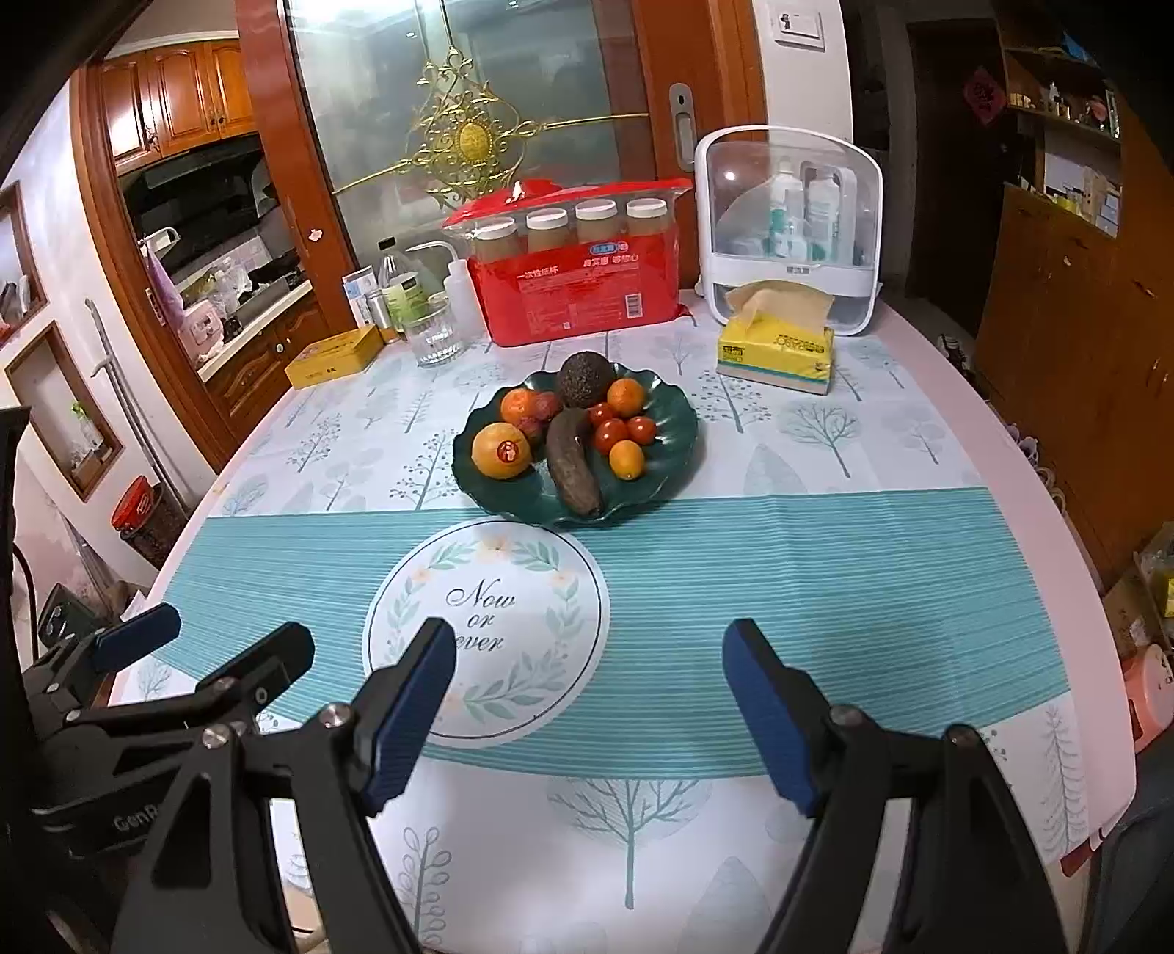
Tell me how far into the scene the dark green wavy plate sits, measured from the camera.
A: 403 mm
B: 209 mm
A
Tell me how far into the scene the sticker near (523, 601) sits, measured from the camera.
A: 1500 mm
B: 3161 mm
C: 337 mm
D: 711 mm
C
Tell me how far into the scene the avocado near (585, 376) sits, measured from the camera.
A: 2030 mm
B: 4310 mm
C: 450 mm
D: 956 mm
C
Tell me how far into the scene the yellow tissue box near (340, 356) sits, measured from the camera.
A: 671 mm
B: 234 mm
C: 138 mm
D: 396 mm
A
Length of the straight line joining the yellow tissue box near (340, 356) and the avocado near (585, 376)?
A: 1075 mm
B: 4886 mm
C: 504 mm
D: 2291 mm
C
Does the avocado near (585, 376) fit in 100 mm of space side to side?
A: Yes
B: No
A
